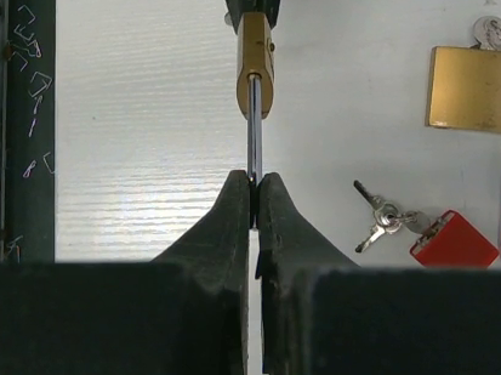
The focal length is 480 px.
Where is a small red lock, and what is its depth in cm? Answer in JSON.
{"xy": [453, 244], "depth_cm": 24.6}
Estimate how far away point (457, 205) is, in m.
0.266
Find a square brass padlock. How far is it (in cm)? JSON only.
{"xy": [482, 89], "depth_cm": 25.6}
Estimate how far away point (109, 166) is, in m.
0.284
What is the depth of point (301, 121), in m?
0.279
